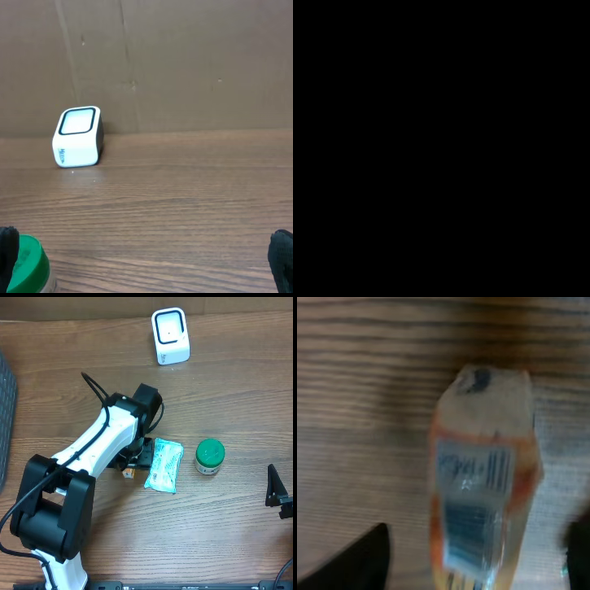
Question: Range to the small orange packet at x=481, y=500, in meters? Digits only.
Answer: 0.061

Question: How far back from the lens is the spot at pixel x=435, y=526, in meters? Digits only.
Answer: 0.073

Question: Please report the distance between the lens and the spot at pixel x=509, y=381. (in meters) Digits only.
Answer: 0.077

Question: What's the camera depth reading for the spot at pixel x=487, y=347, in meters? Digits only.
Answer: 0.095

